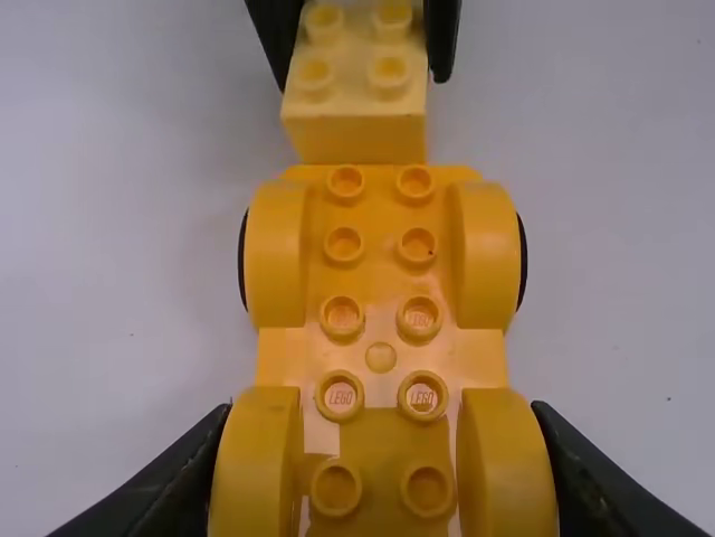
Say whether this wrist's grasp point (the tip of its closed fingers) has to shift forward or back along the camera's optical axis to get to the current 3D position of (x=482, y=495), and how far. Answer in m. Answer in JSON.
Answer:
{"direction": "back", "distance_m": 0.028}

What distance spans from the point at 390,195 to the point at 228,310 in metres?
0.051

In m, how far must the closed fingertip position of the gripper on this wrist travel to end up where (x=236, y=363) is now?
0.037

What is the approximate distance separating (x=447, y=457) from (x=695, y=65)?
6.20 inches

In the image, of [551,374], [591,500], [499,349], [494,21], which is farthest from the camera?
[494,21]

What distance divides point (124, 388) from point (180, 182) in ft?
0.194

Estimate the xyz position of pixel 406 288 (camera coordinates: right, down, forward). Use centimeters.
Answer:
(0.8, 0.3, 9.0)

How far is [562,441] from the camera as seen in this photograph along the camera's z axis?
70 millimetres

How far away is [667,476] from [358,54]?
12.0 centimetres

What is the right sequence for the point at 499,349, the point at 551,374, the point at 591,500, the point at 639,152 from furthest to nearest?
1. the point at 639,152
2. the point at 551,374
3. the point at 499,349
4. the point at 591,500

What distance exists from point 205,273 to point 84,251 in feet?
0.114

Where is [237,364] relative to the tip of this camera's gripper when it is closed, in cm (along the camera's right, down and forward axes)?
(-3.2, -1.2, 1.2)

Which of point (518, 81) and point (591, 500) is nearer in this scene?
point (591, 500)

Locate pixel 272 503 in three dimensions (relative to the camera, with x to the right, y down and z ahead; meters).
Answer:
(-0.014, 0.035, 0.066)

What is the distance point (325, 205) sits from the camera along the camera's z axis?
3.87 inches

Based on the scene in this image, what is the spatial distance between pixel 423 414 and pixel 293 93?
74 millimetres

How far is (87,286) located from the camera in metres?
0.115

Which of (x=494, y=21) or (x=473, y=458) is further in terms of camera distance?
(x=494, y=21)

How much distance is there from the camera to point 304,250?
8.8 cm

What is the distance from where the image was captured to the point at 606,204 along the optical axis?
0.126 meters

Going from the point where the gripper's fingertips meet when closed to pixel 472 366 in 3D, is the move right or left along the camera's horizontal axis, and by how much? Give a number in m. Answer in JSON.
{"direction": "right", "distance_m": 0.020}

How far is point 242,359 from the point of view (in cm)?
10.8

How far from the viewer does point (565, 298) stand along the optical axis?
114 mm

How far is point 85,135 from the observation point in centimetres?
13.4

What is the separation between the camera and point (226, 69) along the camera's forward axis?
14.5 cm

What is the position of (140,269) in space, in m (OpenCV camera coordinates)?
(-0.061, -0.001, 0.117)
